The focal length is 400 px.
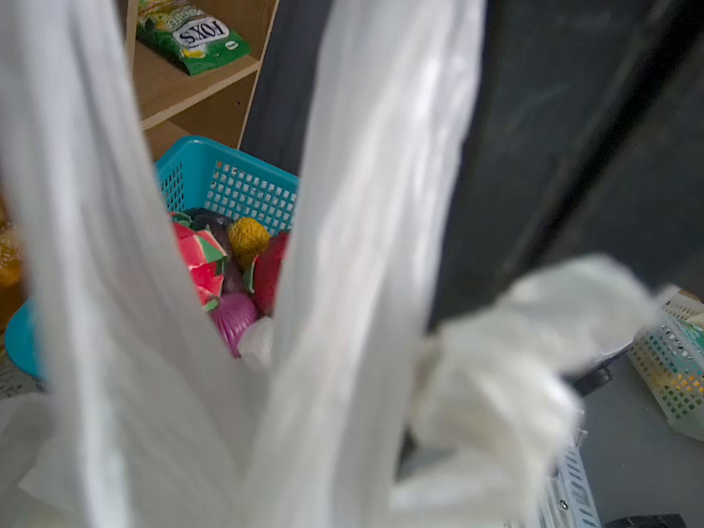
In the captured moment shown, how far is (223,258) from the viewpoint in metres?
0.371

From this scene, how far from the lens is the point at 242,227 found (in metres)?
0.468

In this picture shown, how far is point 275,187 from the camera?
522 mm

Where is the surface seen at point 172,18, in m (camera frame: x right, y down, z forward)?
(-0.222, -0.282, 0.463)

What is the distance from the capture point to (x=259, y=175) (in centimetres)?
51.3

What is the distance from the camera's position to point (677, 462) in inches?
26.00

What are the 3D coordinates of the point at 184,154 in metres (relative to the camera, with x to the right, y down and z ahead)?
(-0.207, -0.126, 0.464)

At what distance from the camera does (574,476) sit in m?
0.541

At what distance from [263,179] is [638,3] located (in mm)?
494

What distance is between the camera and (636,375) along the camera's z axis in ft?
2.558

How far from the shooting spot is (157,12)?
0.457m

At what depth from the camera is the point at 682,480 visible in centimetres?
63.6

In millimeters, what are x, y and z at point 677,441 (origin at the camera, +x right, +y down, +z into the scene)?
(497, 259, 699)
